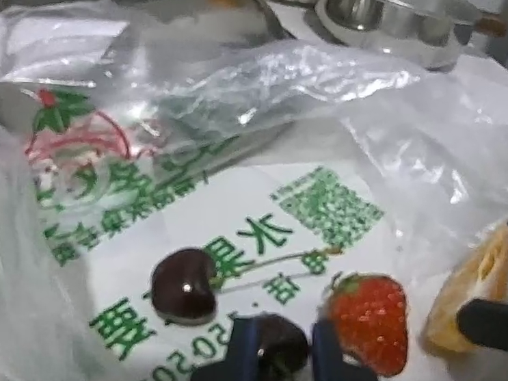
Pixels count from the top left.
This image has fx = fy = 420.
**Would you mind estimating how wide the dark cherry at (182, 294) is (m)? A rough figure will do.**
0.02 m

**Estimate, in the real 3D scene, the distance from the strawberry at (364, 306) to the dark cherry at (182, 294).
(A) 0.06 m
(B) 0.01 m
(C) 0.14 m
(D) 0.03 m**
(A)

